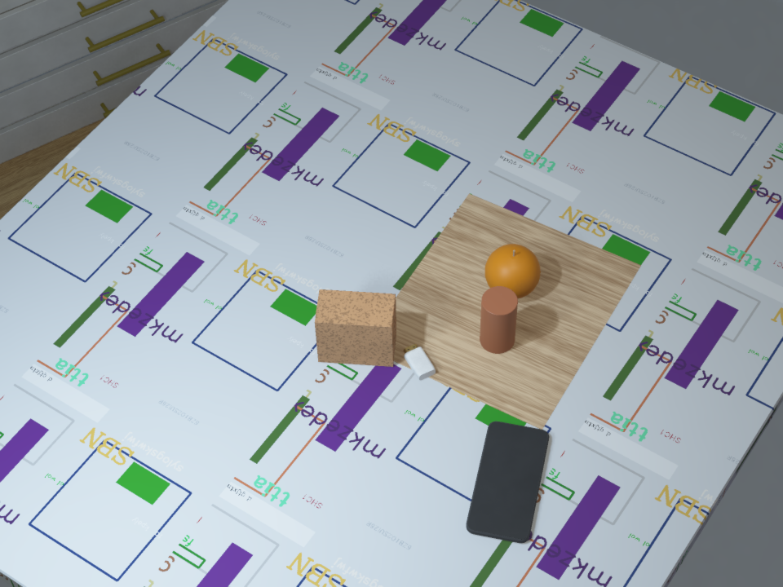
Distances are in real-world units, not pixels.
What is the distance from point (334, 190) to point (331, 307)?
10.96 inches

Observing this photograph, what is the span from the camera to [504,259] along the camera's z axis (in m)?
2.057

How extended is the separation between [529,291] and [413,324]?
0.154m

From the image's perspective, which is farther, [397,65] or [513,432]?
[397,65]

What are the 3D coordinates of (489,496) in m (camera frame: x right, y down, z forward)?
(0.116, 0.241, 1.916)

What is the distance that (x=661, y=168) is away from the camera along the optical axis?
223.1 centimetres

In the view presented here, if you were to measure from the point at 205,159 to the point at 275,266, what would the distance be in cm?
21.7

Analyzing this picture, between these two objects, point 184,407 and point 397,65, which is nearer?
point 184,407

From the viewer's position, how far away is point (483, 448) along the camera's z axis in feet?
6.422

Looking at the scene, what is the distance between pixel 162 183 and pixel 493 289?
516 mm

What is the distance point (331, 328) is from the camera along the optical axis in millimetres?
1984

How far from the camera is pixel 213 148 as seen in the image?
7.434ft

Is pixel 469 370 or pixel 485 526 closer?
pixel 485 526

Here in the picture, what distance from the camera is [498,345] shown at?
2.033 metres

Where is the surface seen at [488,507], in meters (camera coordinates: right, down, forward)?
(0.115, 0.253, 1.907)

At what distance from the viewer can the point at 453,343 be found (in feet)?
6.756

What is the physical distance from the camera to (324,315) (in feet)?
6.500
